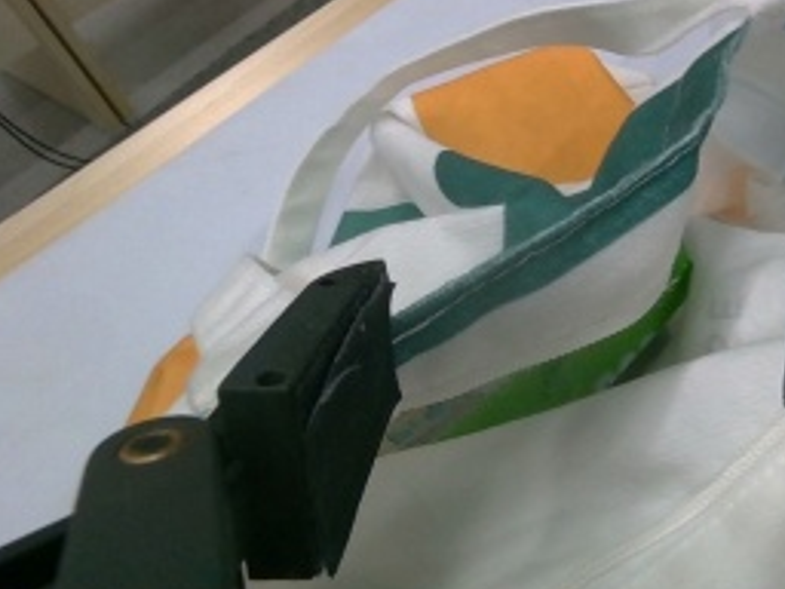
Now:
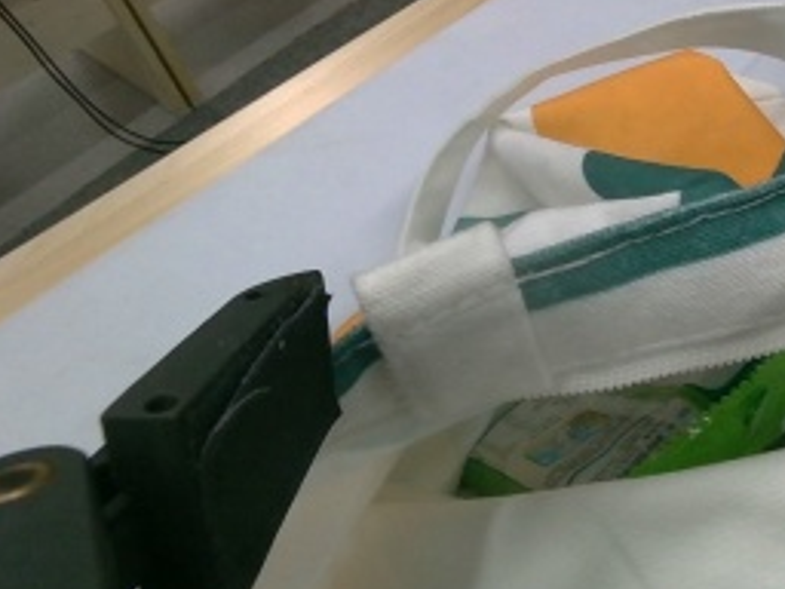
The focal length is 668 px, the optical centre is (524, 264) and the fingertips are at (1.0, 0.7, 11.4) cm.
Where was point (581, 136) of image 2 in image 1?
[447, 132]
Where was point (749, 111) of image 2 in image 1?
[618, 100]
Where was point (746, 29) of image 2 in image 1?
[579, 25]
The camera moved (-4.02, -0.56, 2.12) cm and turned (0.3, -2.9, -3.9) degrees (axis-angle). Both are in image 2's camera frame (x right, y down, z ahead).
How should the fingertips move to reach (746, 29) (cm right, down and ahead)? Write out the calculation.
Same point in image 1: (579, 25)
Lens distortion: small
Corrected for the turn = (579, 25) rotated by (-0.3, 2.9, 3.9) degrees = (629, 33)
Disparity in x = 629 - 746 = -117 px
Pixels from centre = 629 - 524 = 105 px
Depth = (focal length · move right - pixels from centre · move ahead) / disparity = (668 · (-4.02) - 105 · 2.12) / (-117) = (-2685.36 - 222.6) / (-117) = -2907.96 / (-117) = 24.9 cm
Right of the camera = (x - centre x) · depth / focal length = (746 - 524) · 24.9 / 668 = 8.3 cm
Down from the camera = (y - centre y) · depth / focal length = (29 - 264) · 24.9 / 668 = -8.8 cm
Offset = (right, down, depth) - fingertips = (8.3, -8.8, 24.9) - (1.0, 0.7, 11.4) = (7.3, -9.5, 13.5) cm
Between the fingers? no
